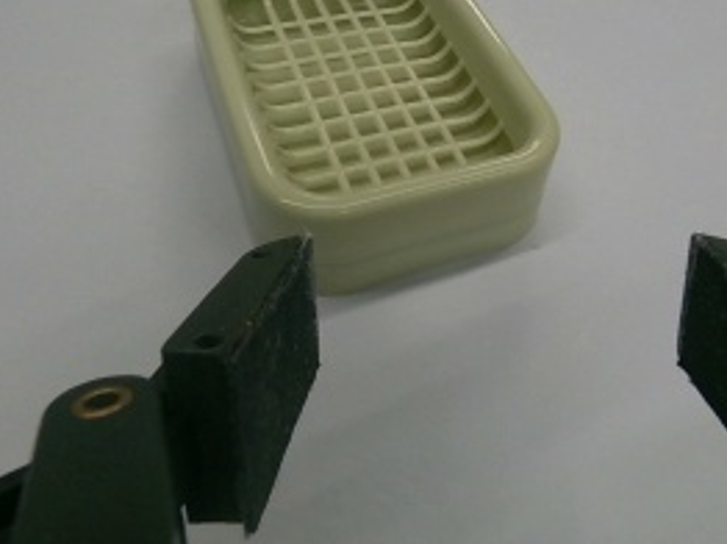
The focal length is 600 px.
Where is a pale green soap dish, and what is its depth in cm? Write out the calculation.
Location: (389, 117)
Endpoints: (225, 135), (513, 52)
Apparent size = √((513 - 225)² + (135 - 52)²) = 300 px
Actual size ≈ 8.7 cm
Distance = focal length · actual size / apparent size = 600 · 8.7 / 300 = 17.4 cm
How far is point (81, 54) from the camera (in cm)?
20.4
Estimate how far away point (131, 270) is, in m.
0.16
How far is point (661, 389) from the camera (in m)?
0.16
